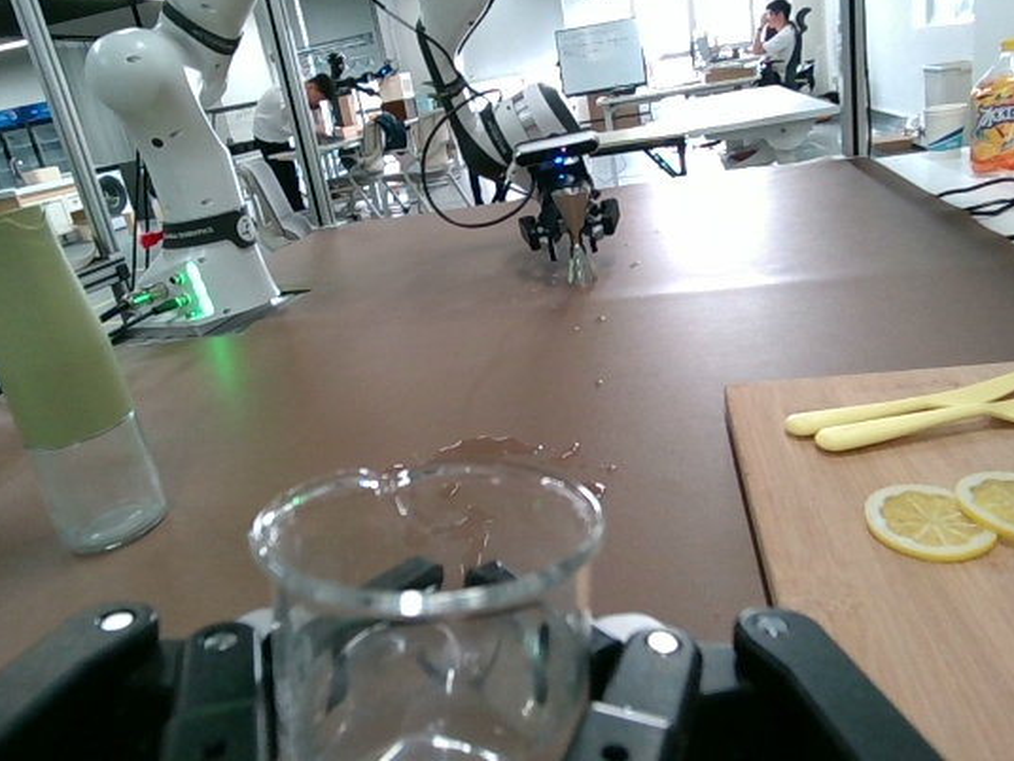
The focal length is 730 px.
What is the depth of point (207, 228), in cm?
99.8
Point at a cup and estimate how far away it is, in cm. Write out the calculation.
Pixel: (434, 627)
Endpoints: (275, 612), (587, 612)
Span in the image = 587 - 275 = 312 px
Real span: about 4.4 cm
Depth = focal length * real span / span in the image = 730 * 4.4 / 312 = 10.3 cm
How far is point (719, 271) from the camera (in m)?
0.876
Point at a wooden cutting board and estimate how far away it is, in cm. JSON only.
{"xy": [988, 648], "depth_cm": 28.7}
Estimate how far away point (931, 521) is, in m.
0.357
